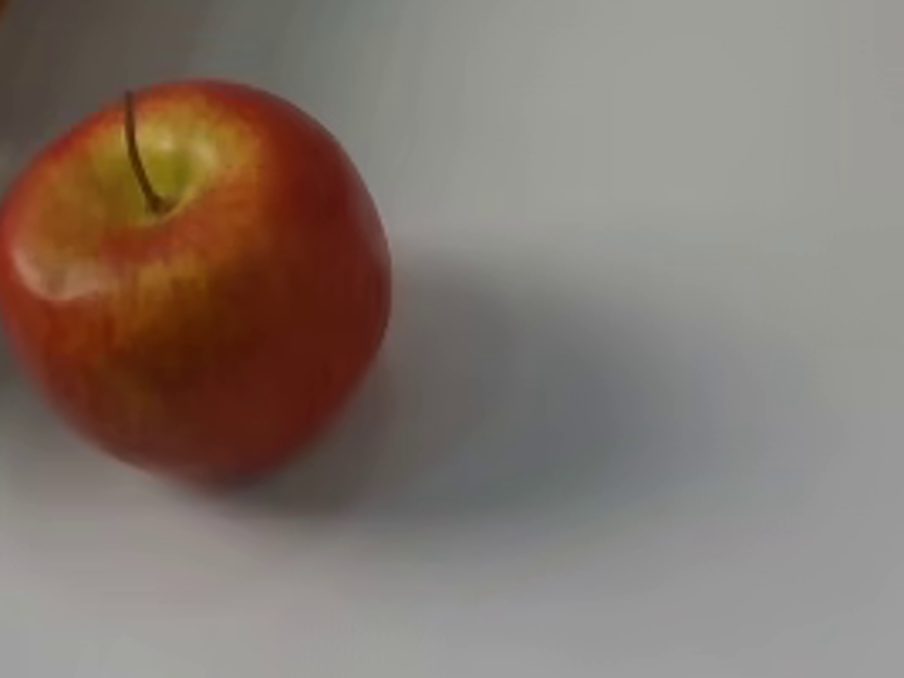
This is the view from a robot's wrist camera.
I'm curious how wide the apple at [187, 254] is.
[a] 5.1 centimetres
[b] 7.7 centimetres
b
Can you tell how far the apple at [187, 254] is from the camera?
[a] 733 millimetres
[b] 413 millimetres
b
